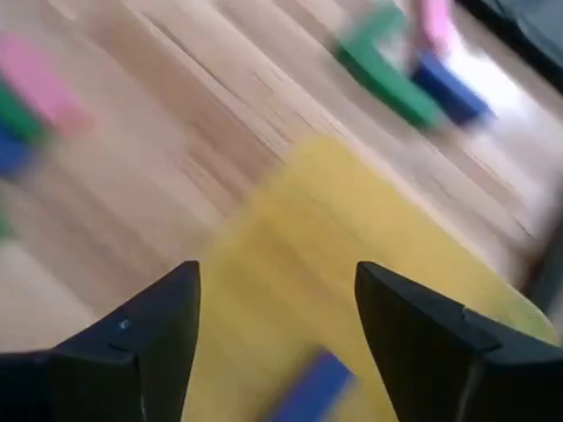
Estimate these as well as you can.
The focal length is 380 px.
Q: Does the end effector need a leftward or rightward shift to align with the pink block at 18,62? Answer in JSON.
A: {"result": "left"}
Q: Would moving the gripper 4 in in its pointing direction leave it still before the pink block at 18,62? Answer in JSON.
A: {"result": true}
